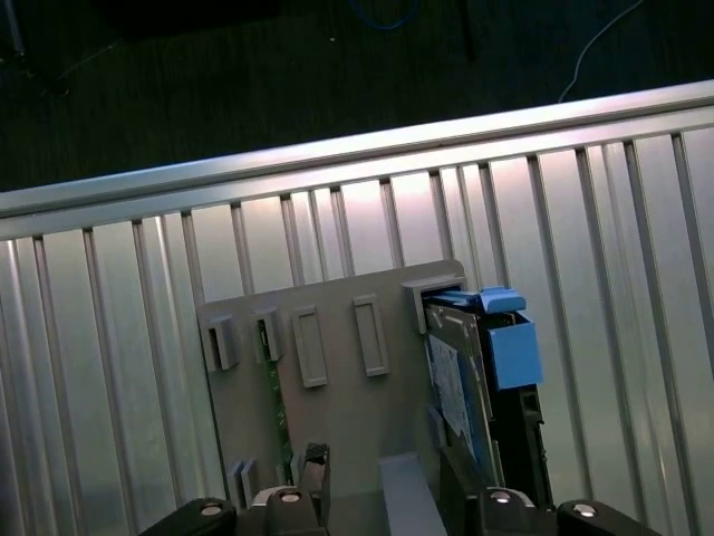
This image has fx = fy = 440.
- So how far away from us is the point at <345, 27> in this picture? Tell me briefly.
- The camera is separated from the point at <345, 27> by 1157 mm.
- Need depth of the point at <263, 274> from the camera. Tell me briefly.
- The depth of the point at <263, 274> is 342 mm.
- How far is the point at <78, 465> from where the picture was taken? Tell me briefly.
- Along the camera's viewing axis, the point at <78, 465> is 338 mm out.
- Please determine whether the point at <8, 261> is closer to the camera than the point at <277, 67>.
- yes
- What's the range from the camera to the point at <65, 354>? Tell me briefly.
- From the lens, the point at <65, 354> is about 338 mm away.
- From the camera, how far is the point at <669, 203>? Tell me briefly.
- The point at <669, 203> lies at roughly 349 mm from the camera.
